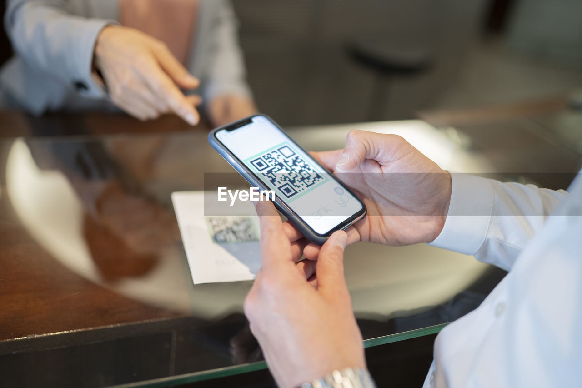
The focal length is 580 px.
How far is the black phone case at pixel 277,199 to the white shirt cuff at pixel 467,214? Round it.
=> 7 inches.
distance from camera to the white paper card? Round it.
=> 20 inches.
What depth does the camera see the white shirt cuff at? Round it.
=> 20 inches.
Length of the straight line joining the spot at pixel 440,199 and the white paper card at pixel 217,240? Round it.
=> 8 inches.
I want to know how far the smartphone is from the camera. Round it.
=> 20 inches.
From the camera's viewpoint, is the spot at pixel 362,286 closer in than the spot at pixel 38,6?
=> Yes.
